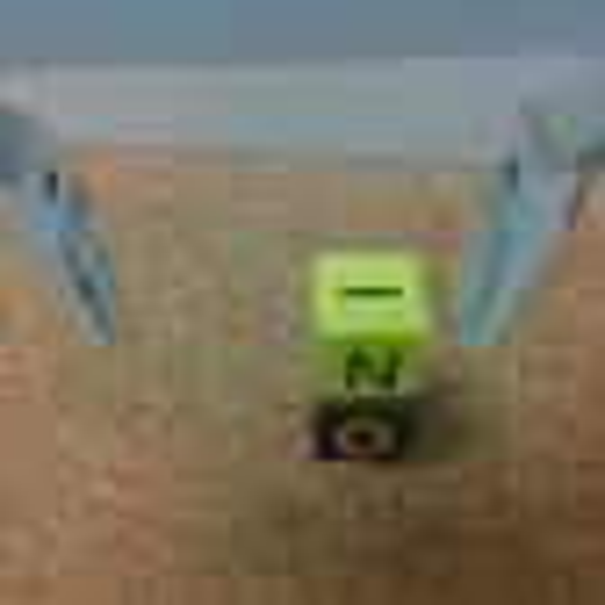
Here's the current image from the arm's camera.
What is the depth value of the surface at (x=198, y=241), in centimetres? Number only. 34.9
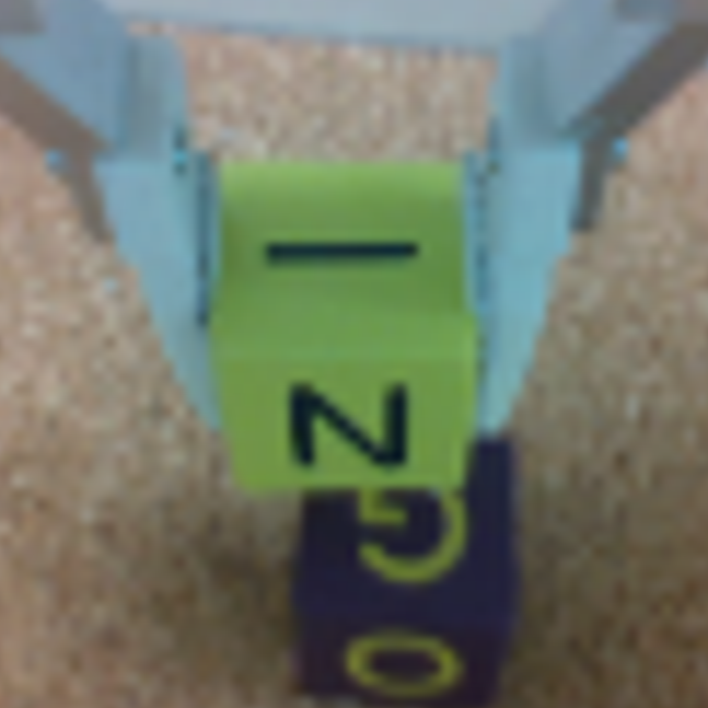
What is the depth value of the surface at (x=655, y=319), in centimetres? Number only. 26.3
